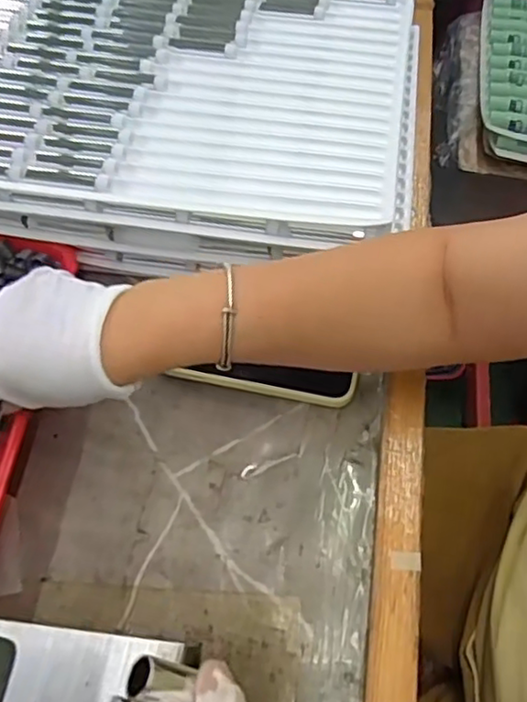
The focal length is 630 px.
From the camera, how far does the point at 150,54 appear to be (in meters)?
0.531

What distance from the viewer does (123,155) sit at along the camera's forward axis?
47.3cm

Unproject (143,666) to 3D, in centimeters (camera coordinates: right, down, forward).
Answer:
(-4.8, 12.8, 28.9)

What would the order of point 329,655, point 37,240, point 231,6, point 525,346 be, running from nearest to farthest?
point 525,346
point 329,655
point 37,240
point 231,6

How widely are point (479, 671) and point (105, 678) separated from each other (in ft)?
0.816

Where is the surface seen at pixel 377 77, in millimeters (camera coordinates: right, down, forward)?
(99, -241, 515)

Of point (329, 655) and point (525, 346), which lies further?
point (329, 655)

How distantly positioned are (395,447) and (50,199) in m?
0.302

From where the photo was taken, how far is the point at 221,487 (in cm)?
45.3

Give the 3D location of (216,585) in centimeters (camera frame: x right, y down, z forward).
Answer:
(-2.7, 14.4, 42.6)

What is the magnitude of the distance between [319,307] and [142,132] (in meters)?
0.229

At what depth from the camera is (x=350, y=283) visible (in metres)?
0.373

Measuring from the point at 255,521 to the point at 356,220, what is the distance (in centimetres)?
21.5

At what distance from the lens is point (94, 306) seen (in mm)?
387

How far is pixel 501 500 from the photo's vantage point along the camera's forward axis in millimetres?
504

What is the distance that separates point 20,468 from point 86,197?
19.3 cm

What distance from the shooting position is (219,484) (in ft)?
1.490

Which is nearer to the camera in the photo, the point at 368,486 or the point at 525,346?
the point at 525,346

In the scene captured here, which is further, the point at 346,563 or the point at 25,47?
the point at 25,47

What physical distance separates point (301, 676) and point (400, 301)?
22.8 cm

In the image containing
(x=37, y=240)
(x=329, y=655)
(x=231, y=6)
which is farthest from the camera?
(x=231, y=6)

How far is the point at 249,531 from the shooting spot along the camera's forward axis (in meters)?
0.438

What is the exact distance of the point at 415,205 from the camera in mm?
525
